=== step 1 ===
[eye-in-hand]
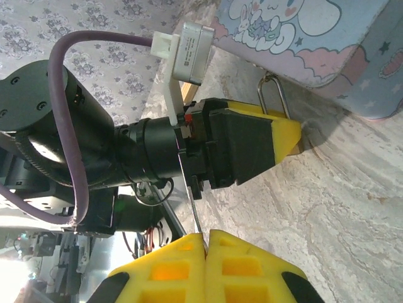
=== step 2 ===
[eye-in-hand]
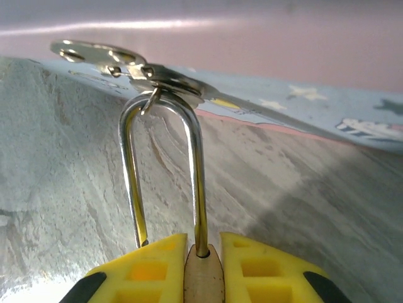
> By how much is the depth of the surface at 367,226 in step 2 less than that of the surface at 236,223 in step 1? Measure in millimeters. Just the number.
193
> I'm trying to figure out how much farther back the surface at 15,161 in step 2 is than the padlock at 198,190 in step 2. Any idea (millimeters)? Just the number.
125
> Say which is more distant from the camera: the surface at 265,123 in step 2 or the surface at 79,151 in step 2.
surface at 79,151 in step 2
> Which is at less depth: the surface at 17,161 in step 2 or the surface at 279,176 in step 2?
surface at 279,176 in step 2
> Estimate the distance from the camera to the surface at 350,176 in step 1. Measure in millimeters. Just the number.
179
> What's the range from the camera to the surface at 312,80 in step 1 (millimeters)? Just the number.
135
